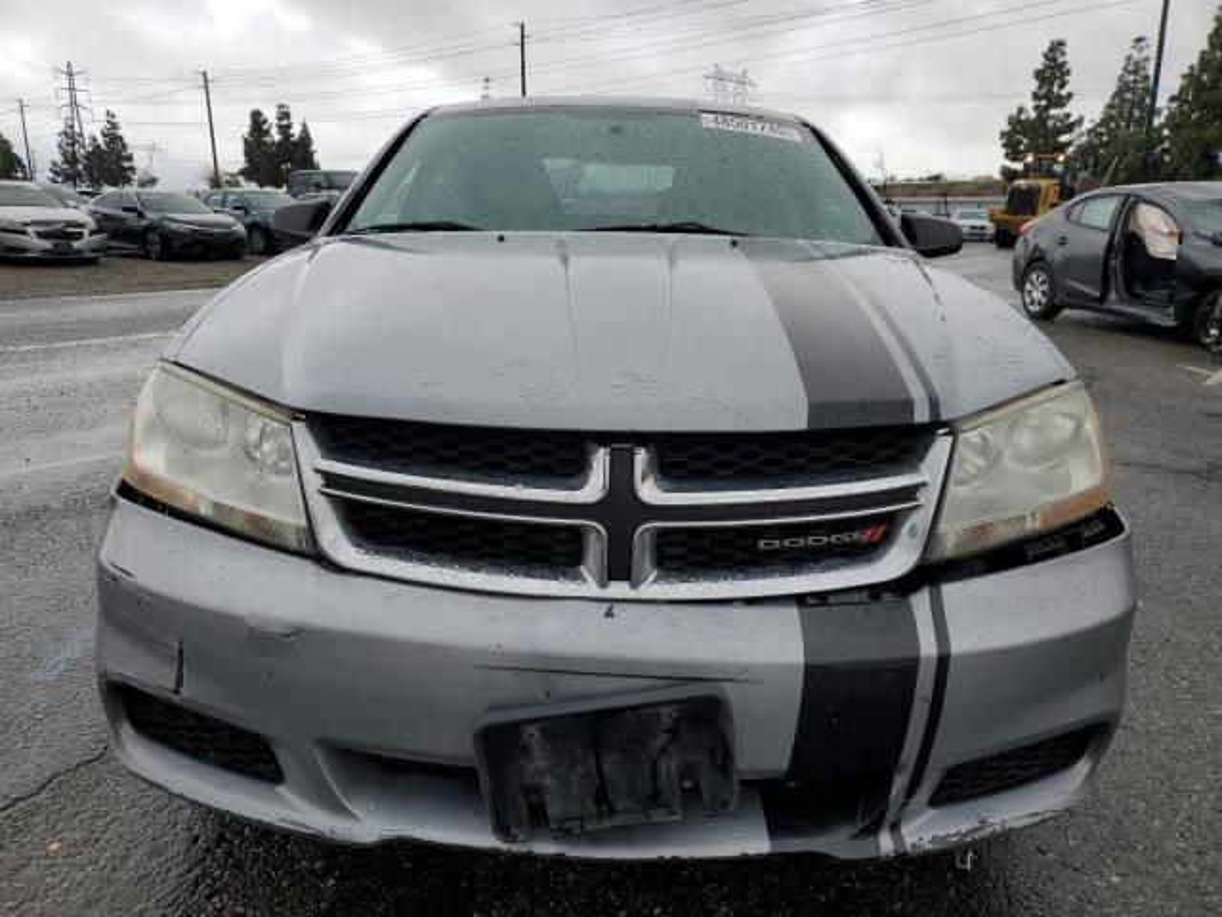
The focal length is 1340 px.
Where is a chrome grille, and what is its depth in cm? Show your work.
Pixel: (621, 509)
Endpoints: (312, 503), (930, 514)
Apparent size = sqrt((930 - 312)^2 + (514 - 503)^2) = 618 px
Real size ≈ 106.4 cm
Distance = focal length * real size / apparent size = 1340 * 106.4 / 618 = 230.7 cm
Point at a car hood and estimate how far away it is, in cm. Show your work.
Pixel: (617, 333)
Endpoints: (189, 325), (1060, 356)
Apparent size = sqrt((1060 - 189)^2 + (356 - 325)^2) = 872 px
Real size ≈ 163.8 cm
Distance = focal length * real size / apparent size = 1340 * 163.8 / 872 = 251.7 cm
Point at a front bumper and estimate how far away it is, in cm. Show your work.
Pixel: (487, 652)
Endpoints: (105, 675), (1121, 705)
Apparent size = sqrt((1121 - 105)^2 + (705 - 675)^2) = 1016 px
Real size ≈ 172.1 cm
Distance = focal length * real size / apparent size = 1340 * 172.1 / 1016 = 227.0 cm
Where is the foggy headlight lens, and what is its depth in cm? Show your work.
Pixel: (218, 457)
Endpoints: (140, 396), (312, 539)
Apparent size = sqrt((312 - 140)^2 + (539 - 396)^2) = 224 px
Real size ≈ 40.6 cm
Distance = focal length * real size / apparent size = 1340 * 40.6 / 224 = 242.9 cm
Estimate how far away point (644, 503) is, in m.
2.259
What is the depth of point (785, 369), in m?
2.379
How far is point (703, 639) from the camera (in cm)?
220.1
